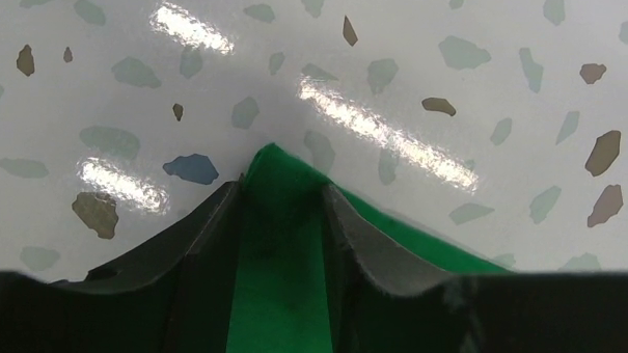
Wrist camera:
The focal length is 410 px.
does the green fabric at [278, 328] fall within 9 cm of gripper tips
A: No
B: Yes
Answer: B
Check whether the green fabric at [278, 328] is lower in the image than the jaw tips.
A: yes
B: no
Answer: A
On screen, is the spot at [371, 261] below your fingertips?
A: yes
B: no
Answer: A
